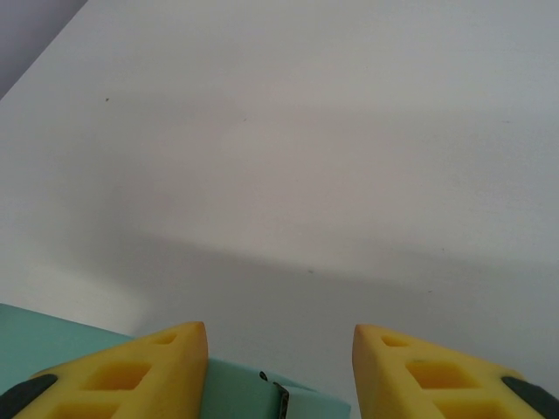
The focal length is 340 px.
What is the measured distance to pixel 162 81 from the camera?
37.0 centimetres

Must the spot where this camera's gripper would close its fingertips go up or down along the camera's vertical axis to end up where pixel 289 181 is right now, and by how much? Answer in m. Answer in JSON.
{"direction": "up", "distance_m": 0.056}

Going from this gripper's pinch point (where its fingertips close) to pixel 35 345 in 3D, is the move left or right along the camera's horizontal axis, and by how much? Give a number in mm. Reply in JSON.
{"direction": "left", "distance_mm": 78}

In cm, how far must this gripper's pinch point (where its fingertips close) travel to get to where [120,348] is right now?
4.1

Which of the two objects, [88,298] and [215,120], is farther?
[215,120]

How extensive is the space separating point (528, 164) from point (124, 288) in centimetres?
27.2

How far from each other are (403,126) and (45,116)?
0.429m

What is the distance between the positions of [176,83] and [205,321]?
0.848ft

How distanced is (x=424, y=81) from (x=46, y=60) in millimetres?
553

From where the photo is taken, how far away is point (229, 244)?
0.233m

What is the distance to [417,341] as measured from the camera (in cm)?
8.0

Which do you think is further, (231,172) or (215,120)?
(215,120)

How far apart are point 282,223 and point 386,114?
0.108 meters

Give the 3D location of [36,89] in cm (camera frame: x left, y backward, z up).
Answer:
(34.5, -47.6, 16.9)

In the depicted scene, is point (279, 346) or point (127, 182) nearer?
point (279, 346)

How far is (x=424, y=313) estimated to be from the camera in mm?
172

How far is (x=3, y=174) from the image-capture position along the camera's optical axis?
1.275 ft

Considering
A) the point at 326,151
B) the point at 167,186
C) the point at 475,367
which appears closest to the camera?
the point at 475,367

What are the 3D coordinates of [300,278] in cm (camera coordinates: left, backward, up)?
(-1.2, -20.4, -4.2)

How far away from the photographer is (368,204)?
21.3 centimetres

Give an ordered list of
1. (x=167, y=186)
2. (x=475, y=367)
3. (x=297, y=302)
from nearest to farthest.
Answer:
(x=475, y=367)
(x=297, y=302)
(x=167, y=186)

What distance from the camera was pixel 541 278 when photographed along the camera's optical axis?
16.2cm

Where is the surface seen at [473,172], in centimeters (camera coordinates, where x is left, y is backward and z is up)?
(-11.4, -20.0, 2.2)

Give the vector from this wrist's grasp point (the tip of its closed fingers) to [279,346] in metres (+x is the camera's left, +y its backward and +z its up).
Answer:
(0.002, -0.094, -0.040)

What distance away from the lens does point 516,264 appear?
0.169m

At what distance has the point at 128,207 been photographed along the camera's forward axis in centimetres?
28.7

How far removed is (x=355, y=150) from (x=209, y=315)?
0.480 feet
